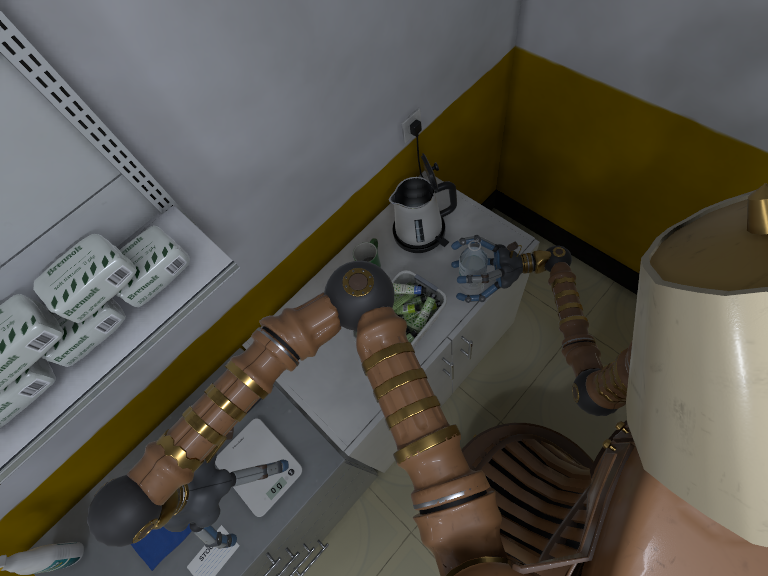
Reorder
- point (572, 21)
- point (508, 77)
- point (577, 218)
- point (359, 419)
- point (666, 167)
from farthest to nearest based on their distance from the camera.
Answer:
point (577, 218) → point (508, 77) → point (666, 167) → point (572, 21) → point (359, 419)

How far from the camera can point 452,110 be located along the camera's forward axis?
1561 mm

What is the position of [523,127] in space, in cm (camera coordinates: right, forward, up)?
(59.6, 188.4, 68.6)

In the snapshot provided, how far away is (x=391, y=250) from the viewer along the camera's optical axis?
4.946 feet

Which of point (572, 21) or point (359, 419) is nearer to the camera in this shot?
point (359, 419)

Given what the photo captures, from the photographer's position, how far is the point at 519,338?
2126mm

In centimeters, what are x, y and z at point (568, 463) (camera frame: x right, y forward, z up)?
(58.1, 138.8, -55.2)

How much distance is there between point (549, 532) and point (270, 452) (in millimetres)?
760

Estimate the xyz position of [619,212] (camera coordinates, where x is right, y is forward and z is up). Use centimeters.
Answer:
(98.6, 184.5, 31.6)

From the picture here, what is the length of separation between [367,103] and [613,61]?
0.824 metres

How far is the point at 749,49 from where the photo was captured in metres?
1.128

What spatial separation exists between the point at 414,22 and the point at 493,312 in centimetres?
93.7

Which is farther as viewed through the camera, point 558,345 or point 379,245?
point 558,345

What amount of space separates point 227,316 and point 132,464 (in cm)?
52.1

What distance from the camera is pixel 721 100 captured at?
126.0 centimetres

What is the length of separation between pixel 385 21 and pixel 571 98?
2.819 feet

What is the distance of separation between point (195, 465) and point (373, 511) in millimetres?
1509

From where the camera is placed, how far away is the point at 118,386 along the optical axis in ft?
3.757

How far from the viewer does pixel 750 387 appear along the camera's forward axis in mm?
197

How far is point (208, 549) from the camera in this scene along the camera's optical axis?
117.5 cm

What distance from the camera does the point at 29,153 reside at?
643 mm

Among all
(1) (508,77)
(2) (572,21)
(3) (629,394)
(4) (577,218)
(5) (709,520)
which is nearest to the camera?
(3) (629,394)

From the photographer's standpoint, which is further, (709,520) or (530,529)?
(530,529)
